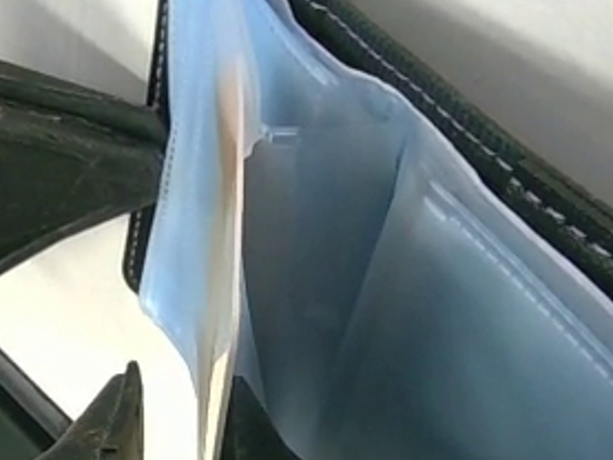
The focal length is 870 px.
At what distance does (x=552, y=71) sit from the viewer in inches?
5.08

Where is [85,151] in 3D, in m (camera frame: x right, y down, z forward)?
(-0.045, -0.016, 0.174)

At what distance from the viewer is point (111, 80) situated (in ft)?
0.66

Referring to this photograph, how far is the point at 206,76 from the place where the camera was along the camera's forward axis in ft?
0.51

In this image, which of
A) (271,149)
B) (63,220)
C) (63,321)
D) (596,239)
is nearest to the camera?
(596,239)

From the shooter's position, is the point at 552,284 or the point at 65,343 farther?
the point at 65,343

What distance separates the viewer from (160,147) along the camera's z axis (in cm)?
18.1

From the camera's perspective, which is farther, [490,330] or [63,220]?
[63,220]

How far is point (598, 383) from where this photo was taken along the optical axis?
119 millimetres

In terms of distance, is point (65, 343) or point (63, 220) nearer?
point (63, 220)

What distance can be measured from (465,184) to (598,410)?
1.39 inches

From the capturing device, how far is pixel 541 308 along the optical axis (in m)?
0.12

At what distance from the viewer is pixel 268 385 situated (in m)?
0.16

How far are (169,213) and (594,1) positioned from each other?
0.09 metres

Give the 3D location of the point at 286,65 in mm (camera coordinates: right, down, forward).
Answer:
(-3, -25, 136)

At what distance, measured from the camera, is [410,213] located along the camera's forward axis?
0.13 metres

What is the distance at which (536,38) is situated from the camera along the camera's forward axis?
0.423 feet

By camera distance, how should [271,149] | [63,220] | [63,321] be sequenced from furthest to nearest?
[63,321]
[63,220]
[271,149]

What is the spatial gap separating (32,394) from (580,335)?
0.23m

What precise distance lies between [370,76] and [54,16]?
0.361 ft

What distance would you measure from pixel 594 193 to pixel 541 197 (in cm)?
1.3

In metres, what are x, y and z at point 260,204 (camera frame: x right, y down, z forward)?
(-0.008, -0.004, 0.142)
